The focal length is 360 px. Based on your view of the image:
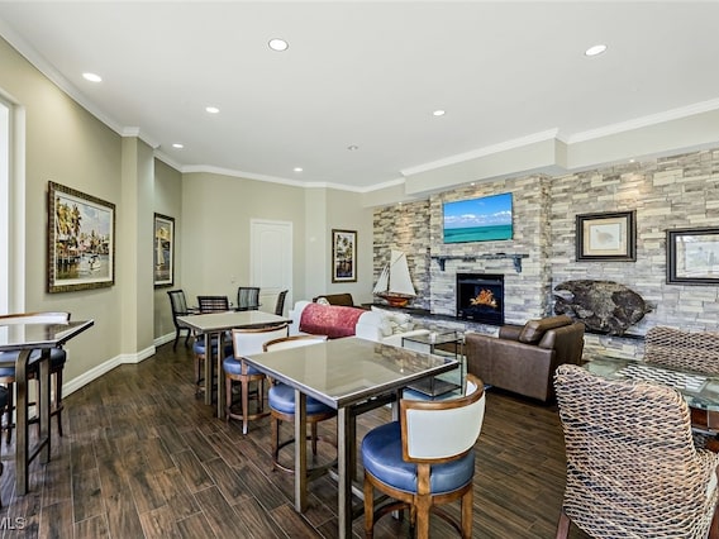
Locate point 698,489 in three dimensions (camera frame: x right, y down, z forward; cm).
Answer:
(128, 83, 141)

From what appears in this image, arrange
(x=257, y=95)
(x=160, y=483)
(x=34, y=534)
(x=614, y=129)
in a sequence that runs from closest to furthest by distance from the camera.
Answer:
(x=34, y=534)
(x=160, y=483)
(x=257, y=95)
(x=614, y=129)

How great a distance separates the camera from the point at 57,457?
2.49 m

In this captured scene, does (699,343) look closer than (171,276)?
Yes

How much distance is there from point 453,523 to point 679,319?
496cm

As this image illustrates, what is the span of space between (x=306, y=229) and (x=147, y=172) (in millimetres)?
3604

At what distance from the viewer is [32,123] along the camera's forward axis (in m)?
3.19

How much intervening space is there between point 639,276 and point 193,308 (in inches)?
279

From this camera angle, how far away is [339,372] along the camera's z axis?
1871 millimetres

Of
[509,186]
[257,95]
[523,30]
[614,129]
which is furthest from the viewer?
[509,186]

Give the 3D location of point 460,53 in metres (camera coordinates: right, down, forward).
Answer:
(0.90, -1.94, 3.25)

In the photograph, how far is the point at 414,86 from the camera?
3.82 metres

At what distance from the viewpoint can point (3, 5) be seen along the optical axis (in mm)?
2507

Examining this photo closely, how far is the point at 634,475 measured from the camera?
1.45 meters

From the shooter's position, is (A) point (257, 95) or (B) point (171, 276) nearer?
(A) point (257, 95)

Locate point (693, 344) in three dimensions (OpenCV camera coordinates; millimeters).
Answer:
(2261, 513, 2529)

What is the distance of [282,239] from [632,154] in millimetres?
6098

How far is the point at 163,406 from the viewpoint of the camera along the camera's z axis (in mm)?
3445

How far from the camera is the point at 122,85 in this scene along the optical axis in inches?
143

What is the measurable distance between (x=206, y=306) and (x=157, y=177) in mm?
2311

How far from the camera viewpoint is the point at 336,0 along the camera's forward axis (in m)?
2.52

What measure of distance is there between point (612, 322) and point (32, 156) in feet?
24.0

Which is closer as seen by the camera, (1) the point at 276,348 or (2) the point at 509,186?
(1) the point at 276,348
